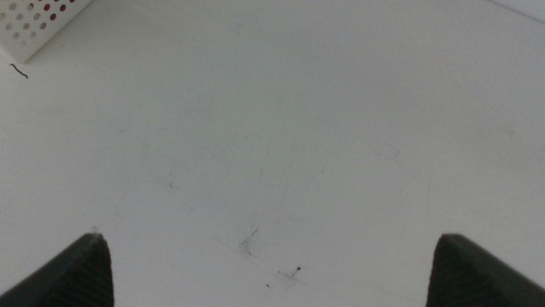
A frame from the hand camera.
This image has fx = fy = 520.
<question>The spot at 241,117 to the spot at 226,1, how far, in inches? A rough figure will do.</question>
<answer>Approx. 7 inches</answer>
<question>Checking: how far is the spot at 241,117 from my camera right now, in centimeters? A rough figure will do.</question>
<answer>Approx. 54 centimeters</answer>
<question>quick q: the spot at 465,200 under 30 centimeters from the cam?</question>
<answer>No</answer>
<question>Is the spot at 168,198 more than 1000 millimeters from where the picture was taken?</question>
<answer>No</answer>
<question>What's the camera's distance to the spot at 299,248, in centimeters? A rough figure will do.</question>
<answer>Approx. 48 centimeters</answer>
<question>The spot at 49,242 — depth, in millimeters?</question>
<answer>Approx. 485 millimeters</answer>
